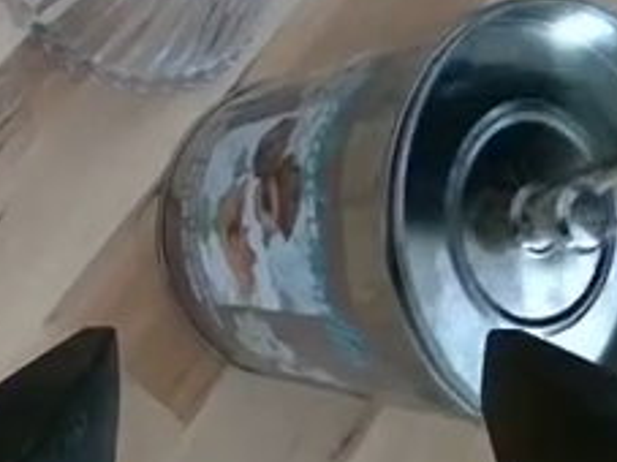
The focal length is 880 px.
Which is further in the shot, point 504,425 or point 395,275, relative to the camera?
point 395,275

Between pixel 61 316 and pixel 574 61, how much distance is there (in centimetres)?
12.1

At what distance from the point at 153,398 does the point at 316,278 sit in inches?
2.98

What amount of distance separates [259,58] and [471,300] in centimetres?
10.5

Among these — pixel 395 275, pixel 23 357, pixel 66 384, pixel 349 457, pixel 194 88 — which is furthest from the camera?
pixel 349 457

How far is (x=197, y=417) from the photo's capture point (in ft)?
0.700

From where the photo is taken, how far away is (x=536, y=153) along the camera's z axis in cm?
15.4

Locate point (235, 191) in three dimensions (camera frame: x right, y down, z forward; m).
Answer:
(-0.015, -0.008, 0.178)

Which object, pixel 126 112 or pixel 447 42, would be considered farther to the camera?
pixel 126 112

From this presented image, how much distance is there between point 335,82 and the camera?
0.533ft

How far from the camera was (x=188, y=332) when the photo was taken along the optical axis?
213mm

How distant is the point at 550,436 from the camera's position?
0.090m

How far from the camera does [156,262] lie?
8.23 inches

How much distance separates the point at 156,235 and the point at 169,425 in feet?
0.151

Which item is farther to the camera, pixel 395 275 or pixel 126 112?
pixel 126 112

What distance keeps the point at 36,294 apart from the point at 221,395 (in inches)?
2.09

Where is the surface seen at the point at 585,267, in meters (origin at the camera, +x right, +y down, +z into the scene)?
(0.050, 0.007, 0.163)

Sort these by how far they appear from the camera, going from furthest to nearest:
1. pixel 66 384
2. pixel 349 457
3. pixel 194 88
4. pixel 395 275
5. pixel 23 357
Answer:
1. pixel 349 457
2. pixel 194 88
3. pixel 23 357
4. pixel 395 275
5. pixel 66 384

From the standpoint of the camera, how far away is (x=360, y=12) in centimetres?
24.2

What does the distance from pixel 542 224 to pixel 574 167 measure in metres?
0.013

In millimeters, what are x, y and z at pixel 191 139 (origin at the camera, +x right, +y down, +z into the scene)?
(-29, -22, 211)

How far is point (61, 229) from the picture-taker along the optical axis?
0.197 m

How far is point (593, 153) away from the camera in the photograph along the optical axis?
16.0 centimetres
